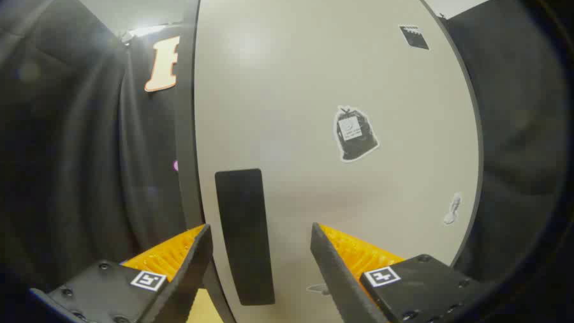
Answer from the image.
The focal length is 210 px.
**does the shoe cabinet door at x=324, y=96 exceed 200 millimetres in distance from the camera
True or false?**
false

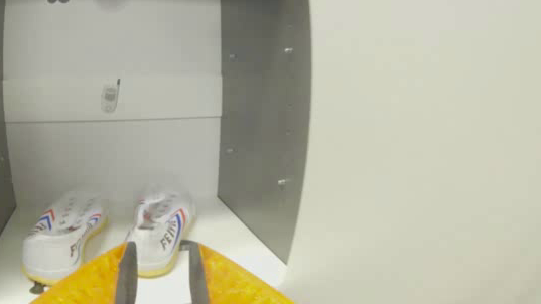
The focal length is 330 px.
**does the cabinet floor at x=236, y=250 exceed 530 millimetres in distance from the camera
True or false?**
false

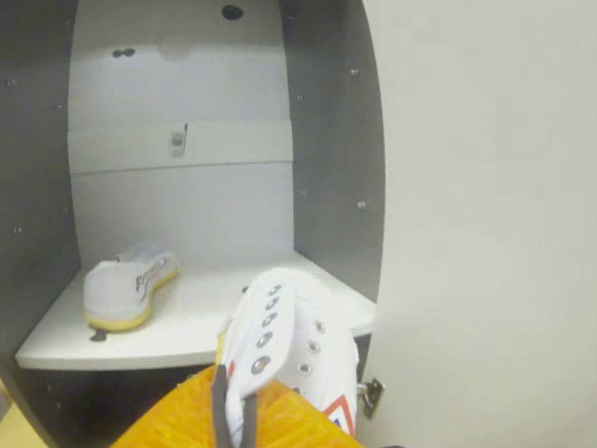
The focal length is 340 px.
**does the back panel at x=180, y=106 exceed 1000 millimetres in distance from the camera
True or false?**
false

